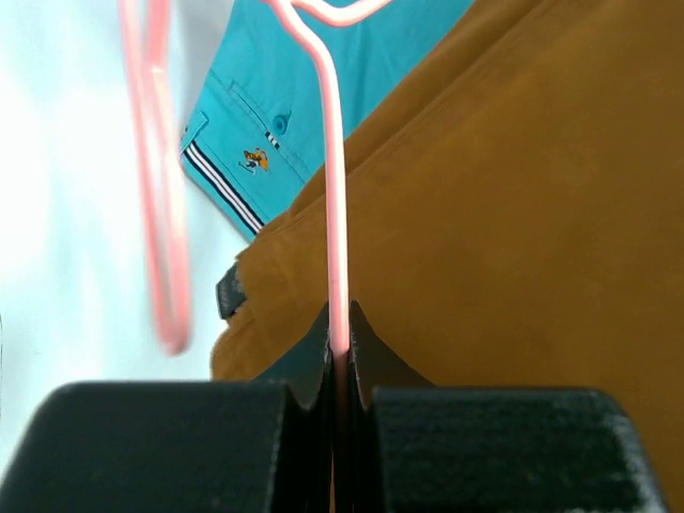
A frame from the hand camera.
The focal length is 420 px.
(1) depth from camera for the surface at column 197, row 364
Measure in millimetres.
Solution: 381 millimetres
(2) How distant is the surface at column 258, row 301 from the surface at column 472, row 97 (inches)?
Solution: 4.8 inches
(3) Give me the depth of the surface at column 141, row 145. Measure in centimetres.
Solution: 41.9 centimetres
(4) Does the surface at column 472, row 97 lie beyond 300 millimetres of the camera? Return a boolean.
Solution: false
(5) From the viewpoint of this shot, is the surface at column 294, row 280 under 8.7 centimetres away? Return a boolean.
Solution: false
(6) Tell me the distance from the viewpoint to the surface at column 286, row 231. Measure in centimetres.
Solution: 18.1 centimetres
